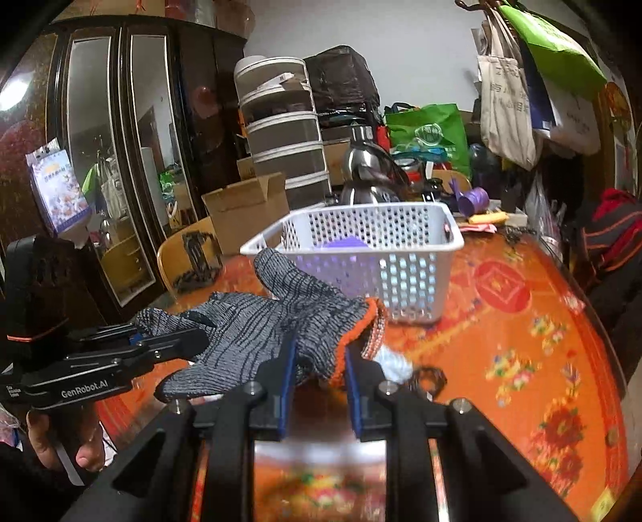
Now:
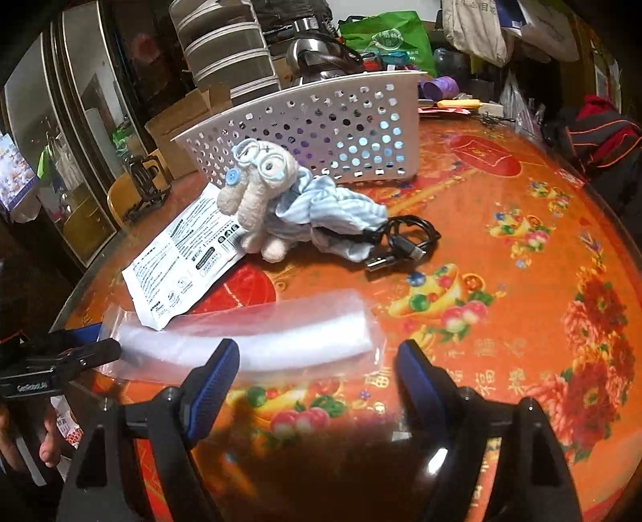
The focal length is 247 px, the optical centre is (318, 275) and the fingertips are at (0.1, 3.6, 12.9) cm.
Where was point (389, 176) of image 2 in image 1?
[419, 319]
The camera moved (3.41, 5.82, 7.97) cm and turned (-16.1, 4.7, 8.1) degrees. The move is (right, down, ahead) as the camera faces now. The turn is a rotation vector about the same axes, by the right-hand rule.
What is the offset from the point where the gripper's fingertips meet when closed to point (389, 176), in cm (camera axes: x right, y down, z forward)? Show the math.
Same point in image 1: (419, 319)
Lens distortion: too large to triangulate
Depth by eye ≈ 23.9 cm
Right of the camera ≈ 7.5 cm
Down from the camera ≈ -10.6 cm
Offset = (right, down, depth) − fingertips = (7.5, -10.6, 23.9) − (0.1, 3.6, 12.9) = (7.4, -14.2, 11.0) cm
Would closing now pinch that exact spot? no
